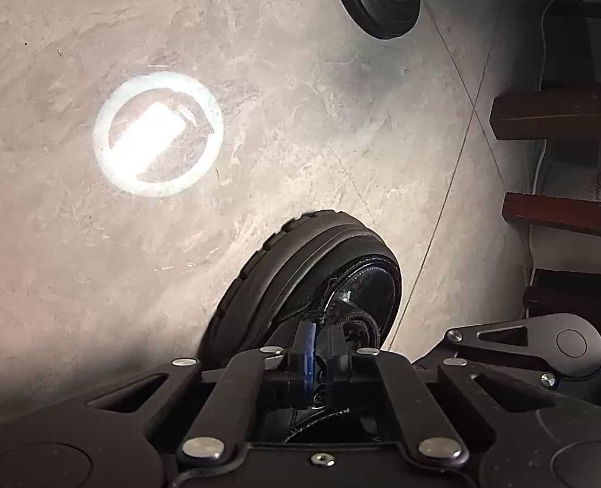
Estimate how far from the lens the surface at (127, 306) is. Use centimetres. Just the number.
19.1
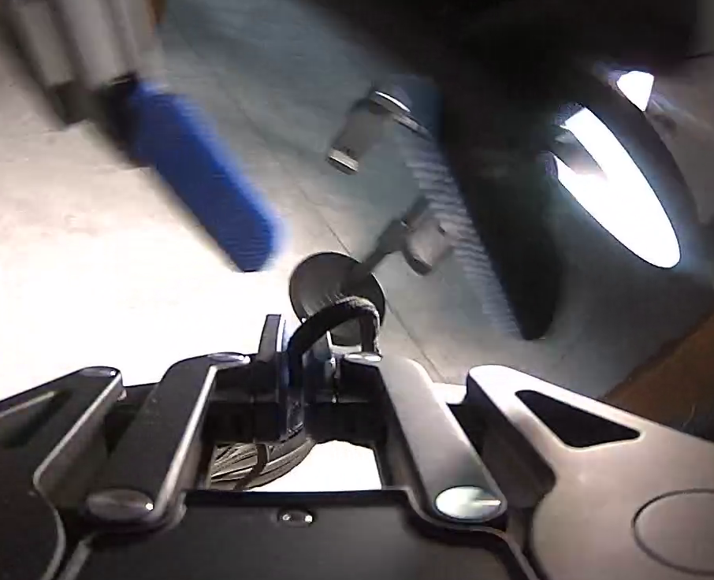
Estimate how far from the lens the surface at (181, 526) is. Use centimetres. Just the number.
5.8
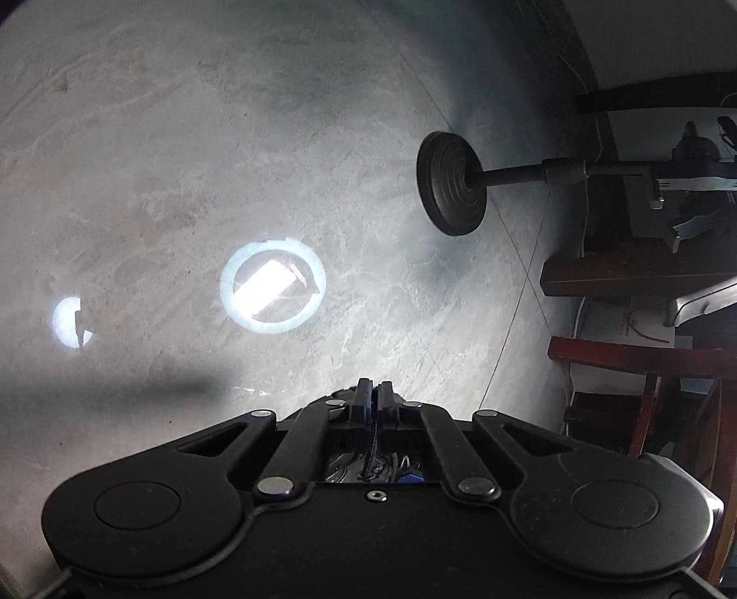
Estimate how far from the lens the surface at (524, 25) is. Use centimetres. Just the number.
53.1
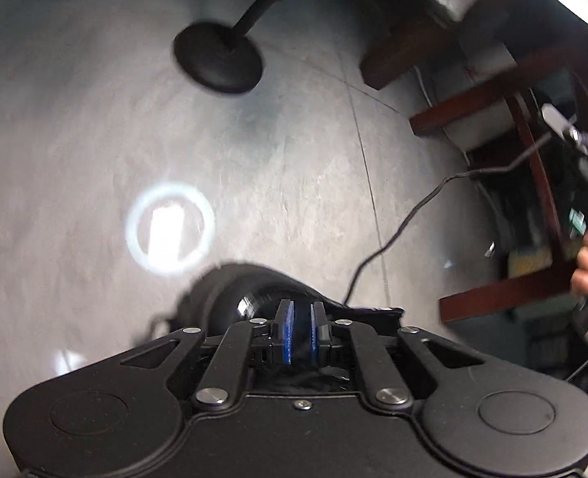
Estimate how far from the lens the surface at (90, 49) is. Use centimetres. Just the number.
21.1
